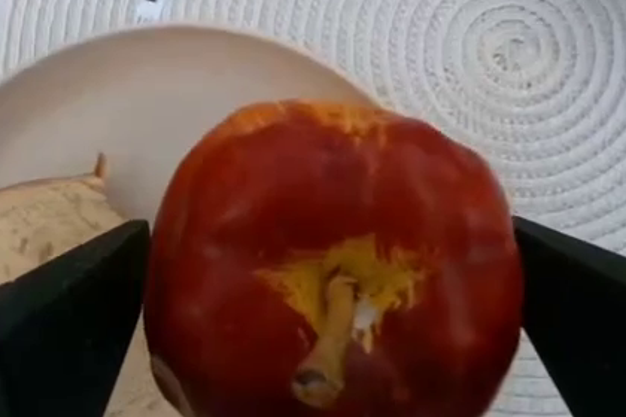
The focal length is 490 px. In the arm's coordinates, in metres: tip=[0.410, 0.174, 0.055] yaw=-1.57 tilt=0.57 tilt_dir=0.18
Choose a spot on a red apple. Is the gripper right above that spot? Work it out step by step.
Red apple: pixel (336, 291)
Going straight down, the gripper lands at: (319, 246)
Offset right in the picture ≈ 0.003 m
Offset up in the picture ≈ -0.008 m
Picture right, in the arm's axes = (cos(yaw), sin(yaw)) = (cos(-1.57), sin(-1.57)) = (0.001, -1.000)
Picture up, in the arm's axes = (-sin(yaw), cos(yaw)) = (1.000, 0.001)
Move = offset right × picture right + offset up × picture up = 0.003 × (0.001, -1.000) + (-0.008) × (1.000, 0.001) = (-0.008, -0.003) m
Target = tip + move = (0.410, 0.174) + (-0.008, -0.003) = (0.402, 0.171) m
Length of the move = √((-0.008)² + (-0.003)²) = 0.009 m
Lined up (within 0.02 m)? 0.009 < 0.02, so yes
